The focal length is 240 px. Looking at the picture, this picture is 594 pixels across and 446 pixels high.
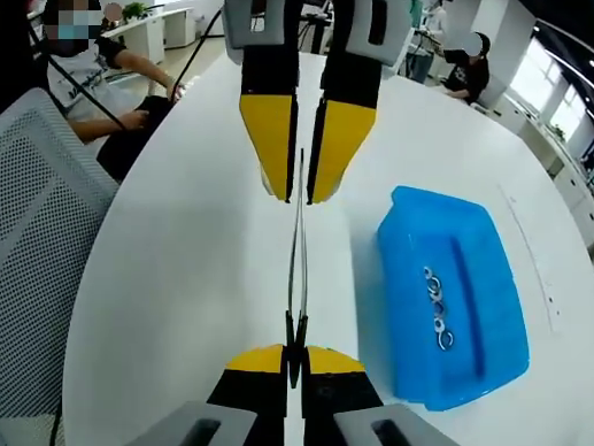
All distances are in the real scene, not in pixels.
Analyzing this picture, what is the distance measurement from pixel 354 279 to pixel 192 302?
0.415ft

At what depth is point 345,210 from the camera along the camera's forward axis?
0.753 ft

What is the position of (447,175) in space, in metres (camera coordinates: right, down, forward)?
(0.223, -0.074, 0.307)

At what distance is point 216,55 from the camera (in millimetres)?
2582

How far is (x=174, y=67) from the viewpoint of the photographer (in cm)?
229.8

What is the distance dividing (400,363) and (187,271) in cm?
17.2

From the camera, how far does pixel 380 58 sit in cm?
7.7

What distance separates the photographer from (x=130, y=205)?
7.71 inches

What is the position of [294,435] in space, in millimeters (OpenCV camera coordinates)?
(-2, 137, 113)

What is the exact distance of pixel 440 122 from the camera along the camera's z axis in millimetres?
428

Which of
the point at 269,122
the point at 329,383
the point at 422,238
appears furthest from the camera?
the point at 422,238

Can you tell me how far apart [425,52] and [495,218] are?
87.40 inches

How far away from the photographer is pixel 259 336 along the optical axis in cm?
15.2

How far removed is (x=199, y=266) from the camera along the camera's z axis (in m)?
0.175

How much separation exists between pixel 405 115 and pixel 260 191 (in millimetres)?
343

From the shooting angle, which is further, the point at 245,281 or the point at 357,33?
the point at 245,281

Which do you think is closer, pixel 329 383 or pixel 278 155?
pixel 329 383
